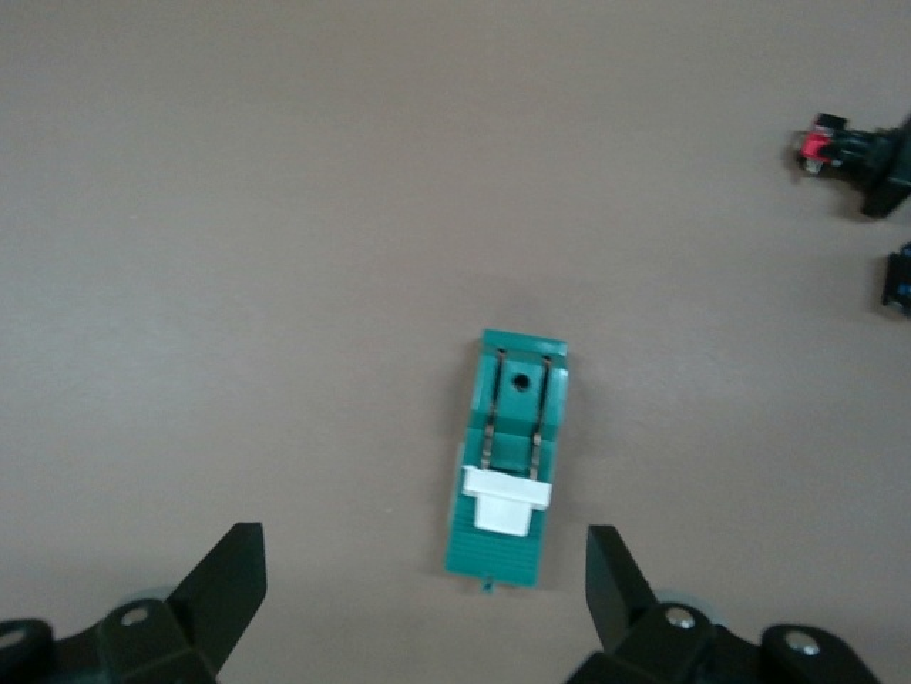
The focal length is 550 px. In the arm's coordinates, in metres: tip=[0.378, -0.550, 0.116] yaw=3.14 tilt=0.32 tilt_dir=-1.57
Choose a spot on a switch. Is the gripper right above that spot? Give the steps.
Switch: at (510, 456)
Where the gripper would land: (442, 522)
Gap right in the picture: about 0.034 m
Gap up in the picture: about 0.032 m
Picture right, in the arm's axes = (cos(yaw), sin(yaw)) = (cos(3.14), sin(3.14)) = (-1.000, 0.002)
Picture up, in the arm's axes = (-sin(yaw), cos(yaw)) = (-0.002, -1.000)
Move = gap right * picture right + gap up * picture up = 0.034 * (-1.000, 0.002) + 0.032 * (-0.002, -1.000) = (-0.034, -0.032) m
Target = tip + move = (0.378, -0.550) + (-0.034, -0.032) = (0.344, -0.582) m
Length of the move = sqrt((-0.034)^2 + (-0.032)^2) = 0.047 m
Lined up (within 0.02 m)? 0.047 >= 0.02, so no
